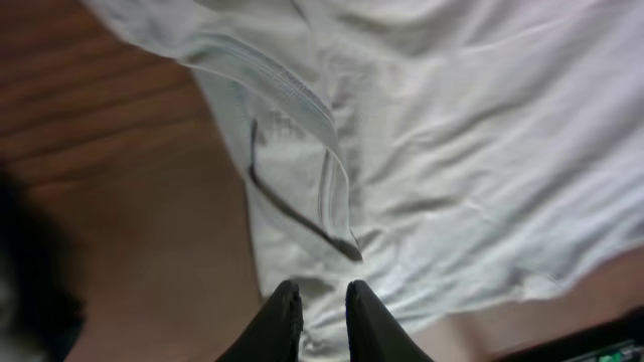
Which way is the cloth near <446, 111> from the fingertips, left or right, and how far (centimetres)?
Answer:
Just about 7.5 cm to the right.
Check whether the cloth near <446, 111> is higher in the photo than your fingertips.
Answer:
Yes.
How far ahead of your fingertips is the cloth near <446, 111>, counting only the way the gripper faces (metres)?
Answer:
0.127 m from the fingertips.
